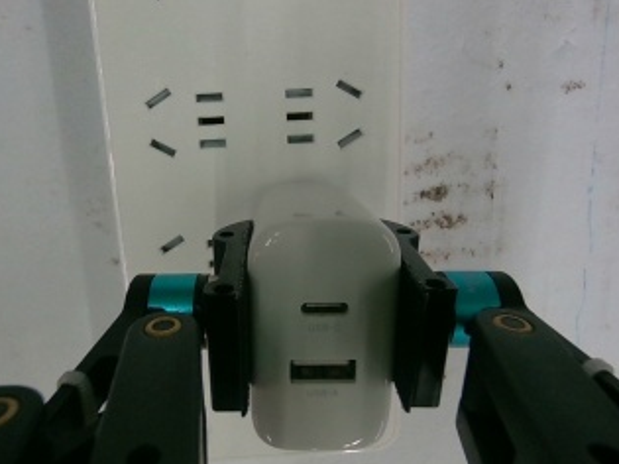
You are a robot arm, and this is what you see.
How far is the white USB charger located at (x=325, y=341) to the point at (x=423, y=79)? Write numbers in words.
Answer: Eleven centimetres
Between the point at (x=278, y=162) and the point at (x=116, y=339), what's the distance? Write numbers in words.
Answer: Seven centimetres
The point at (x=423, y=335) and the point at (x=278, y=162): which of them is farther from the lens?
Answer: The point at (x=278, y=162)
